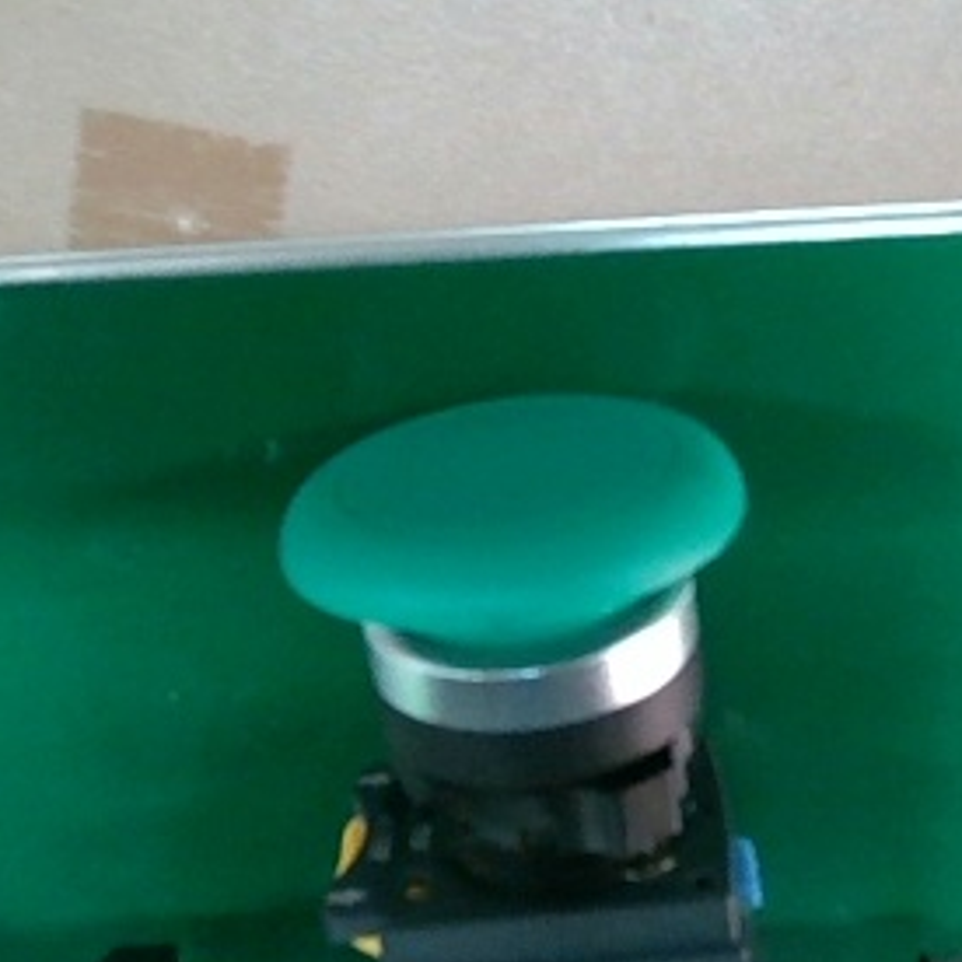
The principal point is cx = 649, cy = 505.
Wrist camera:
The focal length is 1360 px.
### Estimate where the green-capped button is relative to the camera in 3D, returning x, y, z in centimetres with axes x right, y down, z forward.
-1.4, 0.2, 12.0

